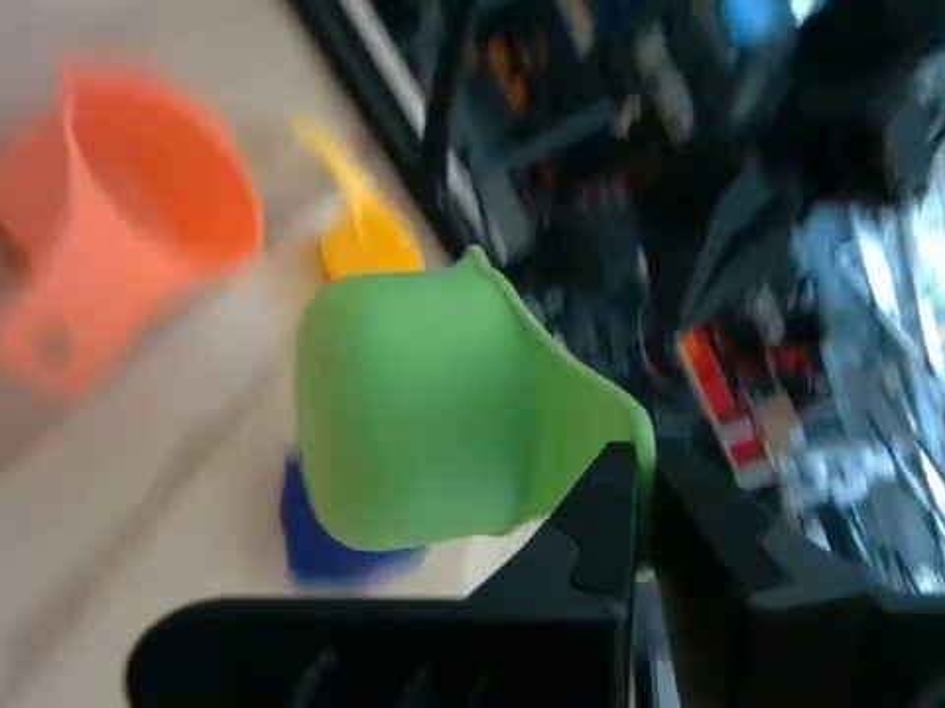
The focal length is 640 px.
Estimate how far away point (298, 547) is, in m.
0.295
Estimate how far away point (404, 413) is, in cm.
14.2
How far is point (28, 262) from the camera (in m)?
0.232
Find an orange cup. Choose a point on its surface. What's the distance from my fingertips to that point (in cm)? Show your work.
Where the fingertips would meet: at (631, 467), depth ≈ 10.9 cm
Orange cup: at (158, 164), depth ≈ 27.5 cm
Forward = object depth - fingertip depth = 27.5 - 10.9 = 16.6 cm
Right of the fingertips ≈ -18.9 cm
Down from the fingertips ≈ -10.3 cm
Total distance = √(forward² + right² + down²) = √(16.6² + (-18.9)² + (-10.3)²) = 27.2 cm
